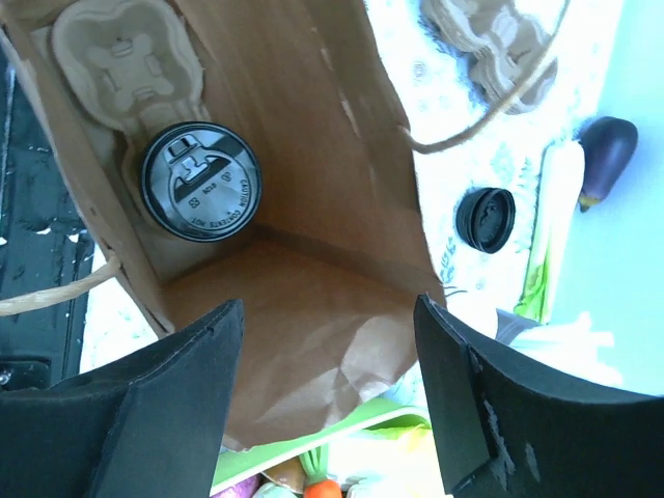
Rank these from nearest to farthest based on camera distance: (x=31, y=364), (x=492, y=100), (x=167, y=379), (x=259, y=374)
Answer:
(x=167, y=379) < (x=259, y=374) < (x=31, y=364) < (x=492, y=100)

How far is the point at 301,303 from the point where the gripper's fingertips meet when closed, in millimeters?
117

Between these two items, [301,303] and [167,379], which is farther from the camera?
[301,303]

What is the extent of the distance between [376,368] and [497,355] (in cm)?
11.9

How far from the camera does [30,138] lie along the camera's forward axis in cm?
36.3

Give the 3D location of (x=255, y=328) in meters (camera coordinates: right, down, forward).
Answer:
(-0.046, 0.045, 0.245)

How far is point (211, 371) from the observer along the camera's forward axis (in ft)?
0.355

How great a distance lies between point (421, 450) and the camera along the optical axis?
51.4 centimetres

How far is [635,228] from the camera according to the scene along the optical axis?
2.070ft

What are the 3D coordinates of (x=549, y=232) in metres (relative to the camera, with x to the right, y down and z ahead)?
(0.347, -0.033, 0.648)

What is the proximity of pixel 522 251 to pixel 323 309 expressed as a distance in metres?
0.520

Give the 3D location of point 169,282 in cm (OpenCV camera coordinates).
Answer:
(-16.2, 2.9, 40.5)

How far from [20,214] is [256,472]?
1.121 ft

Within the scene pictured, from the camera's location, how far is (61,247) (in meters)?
0.389

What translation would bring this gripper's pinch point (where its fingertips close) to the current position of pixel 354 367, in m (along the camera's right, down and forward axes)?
(0.012, 0.037, 0.052)

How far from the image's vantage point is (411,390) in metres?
0.606

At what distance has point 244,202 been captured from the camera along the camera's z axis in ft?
1.030

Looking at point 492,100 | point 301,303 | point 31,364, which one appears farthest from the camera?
point 492,100

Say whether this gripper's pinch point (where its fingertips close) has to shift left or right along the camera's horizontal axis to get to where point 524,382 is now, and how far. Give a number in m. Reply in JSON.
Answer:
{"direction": "right", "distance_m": 0.036}

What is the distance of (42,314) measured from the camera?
0.388 m

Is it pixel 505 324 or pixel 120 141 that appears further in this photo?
pixel 505 324

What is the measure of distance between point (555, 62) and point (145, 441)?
63.6 centimetres

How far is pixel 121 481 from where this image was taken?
6.7 centimetres

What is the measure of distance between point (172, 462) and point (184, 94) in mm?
366

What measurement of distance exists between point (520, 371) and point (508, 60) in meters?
0.583

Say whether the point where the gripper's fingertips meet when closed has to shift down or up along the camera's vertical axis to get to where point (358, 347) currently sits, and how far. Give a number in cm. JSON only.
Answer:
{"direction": "down", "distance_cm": 3.0}

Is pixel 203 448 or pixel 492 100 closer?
pixel 203 448
